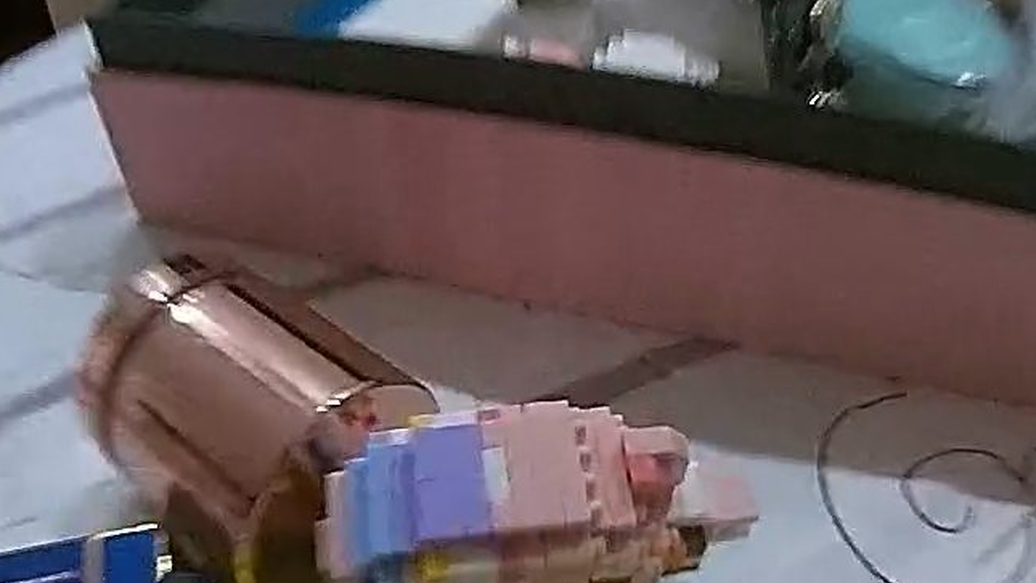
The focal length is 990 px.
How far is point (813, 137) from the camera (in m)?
0.17
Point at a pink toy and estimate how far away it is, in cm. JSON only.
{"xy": [545, 506], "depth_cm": 12.1}
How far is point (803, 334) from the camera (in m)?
0.19
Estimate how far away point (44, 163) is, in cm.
24.5
